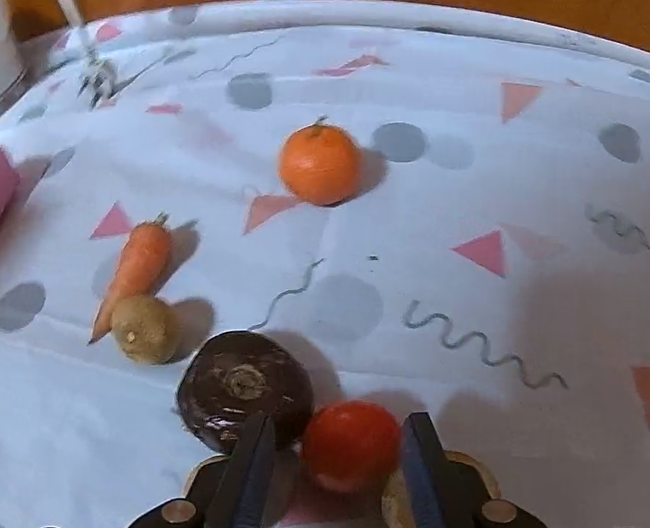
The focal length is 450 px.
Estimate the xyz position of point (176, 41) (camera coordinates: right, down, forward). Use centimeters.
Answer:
(-13.9, -21.1, 37.3)

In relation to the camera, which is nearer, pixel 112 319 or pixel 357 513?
pixel 357 513

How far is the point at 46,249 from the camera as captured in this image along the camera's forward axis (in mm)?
210

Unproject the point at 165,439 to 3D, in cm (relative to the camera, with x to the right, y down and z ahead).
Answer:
(-5.7, 6.1, 14.5)

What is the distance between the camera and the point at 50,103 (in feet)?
1.113

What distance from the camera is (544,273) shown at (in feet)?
0.604

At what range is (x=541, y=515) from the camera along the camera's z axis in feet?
0.391

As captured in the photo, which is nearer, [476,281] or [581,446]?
[581,446]

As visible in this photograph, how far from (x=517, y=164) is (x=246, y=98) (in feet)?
0.552

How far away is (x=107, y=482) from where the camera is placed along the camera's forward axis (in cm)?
13.3

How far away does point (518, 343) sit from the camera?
163 mm

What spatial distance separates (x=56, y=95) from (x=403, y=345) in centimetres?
38.8

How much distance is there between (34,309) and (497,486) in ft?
0.693

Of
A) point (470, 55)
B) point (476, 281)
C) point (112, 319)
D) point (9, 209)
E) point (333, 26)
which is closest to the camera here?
point (112, 319)

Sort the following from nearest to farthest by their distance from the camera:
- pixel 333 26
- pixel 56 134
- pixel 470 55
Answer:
pixel 56 134 < pixel 470 55 < pixel 333 26

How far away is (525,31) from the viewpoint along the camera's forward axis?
0.315 meters

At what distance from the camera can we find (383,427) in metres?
0.125

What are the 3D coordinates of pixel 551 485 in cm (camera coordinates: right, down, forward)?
(7.7, 7.3, 12.5)

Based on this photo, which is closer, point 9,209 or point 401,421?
point 401,421

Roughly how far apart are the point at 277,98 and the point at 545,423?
0.232 m

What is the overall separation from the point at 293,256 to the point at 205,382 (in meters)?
0.077

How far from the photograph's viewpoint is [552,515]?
0.118m

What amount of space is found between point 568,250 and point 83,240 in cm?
24.1
